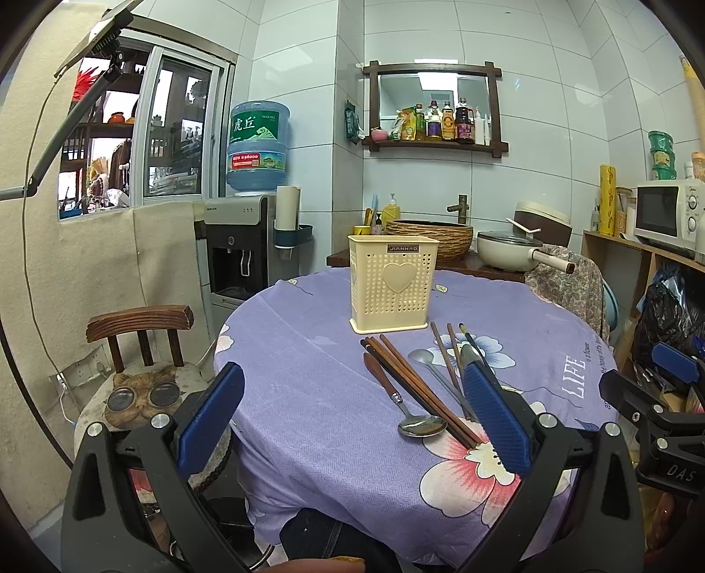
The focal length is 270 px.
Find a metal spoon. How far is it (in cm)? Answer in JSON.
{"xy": [417, 426], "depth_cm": 22.4}
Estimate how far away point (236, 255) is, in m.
1.023
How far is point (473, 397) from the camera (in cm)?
9.5
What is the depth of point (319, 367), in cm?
34.5
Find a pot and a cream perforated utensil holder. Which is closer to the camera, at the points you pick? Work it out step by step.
Pot: pixel (507, 251), depth ≈ 85.8 cm
Cream perforated utensil holder: pixel (390, 267), depth ≈ 41.9 cm
Comparison: 41.9 < 85.8
Closer: cream perforated utensil holder
